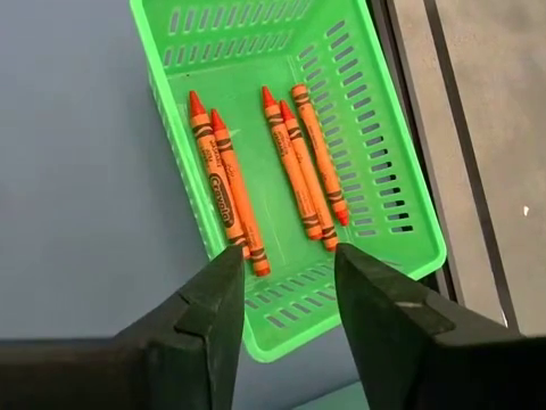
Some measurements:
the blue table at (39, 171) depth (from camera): 163 millimeters
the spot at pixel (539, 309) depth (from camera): 1581 millimeters
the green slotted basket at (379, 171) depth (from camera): 200 millimeters
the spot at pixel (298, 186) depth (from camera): 210 millimeters
